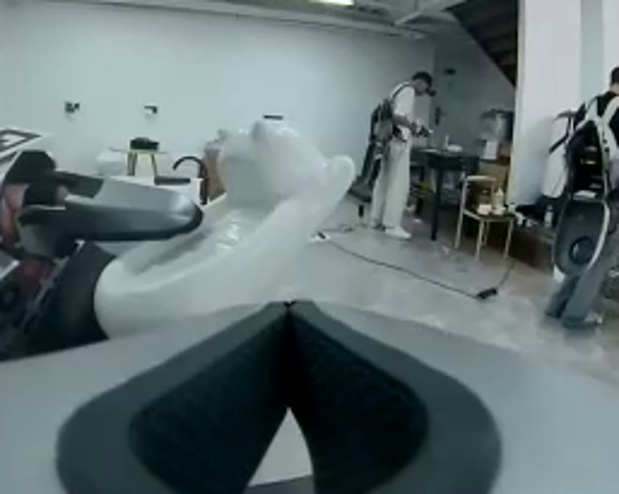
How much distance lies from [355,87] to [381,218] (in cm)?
190.0

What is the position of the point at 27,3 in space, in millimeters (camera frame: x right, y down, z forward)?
(-3708, -2856, 3182)

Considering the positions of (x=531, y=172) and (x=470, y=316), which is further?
(x=531, y=172)

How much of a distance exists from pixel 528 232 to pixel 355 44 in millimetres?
3080

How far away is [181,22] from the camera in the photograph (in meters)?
3.705

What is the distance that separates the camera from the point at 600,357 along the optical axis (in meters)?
1.768

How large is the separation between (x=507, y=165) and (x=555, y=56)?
123.9cm

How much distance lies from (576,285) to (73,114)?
540.8 centimetres

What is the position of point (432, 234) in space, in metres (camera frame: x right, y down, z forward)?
(1.196, -0.085, 3.523)

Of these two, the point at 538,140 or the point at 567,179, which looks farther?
the point at 538,140

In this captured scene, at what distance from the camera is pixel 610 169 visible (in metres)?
1.651

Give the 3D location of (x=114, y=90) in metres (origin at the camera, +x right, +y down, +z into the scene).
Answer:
(-2.506, -1.858, 3.925)

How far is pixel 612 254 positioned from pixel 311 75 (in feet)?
12.360

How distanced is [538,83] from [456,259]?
1.842m

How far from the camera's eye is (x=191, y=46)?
3865mm

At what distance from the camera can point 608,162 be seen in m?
1.640

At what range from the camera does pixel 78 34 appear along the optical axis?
3518 mm

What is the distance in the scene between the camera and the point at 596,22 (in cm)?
190.4

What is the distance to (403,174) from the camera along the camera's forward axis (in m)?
3.511

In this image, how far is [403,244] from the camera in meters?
3.365

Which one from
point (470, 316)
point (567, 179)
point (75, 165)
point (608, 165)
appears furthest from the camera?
point (75, 165)

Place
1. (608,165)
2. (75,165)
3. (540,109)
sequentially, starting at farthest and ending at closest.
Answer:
(75,165) → (540,109) → (608,165)

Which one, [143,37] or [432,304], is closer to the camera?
[432,304]
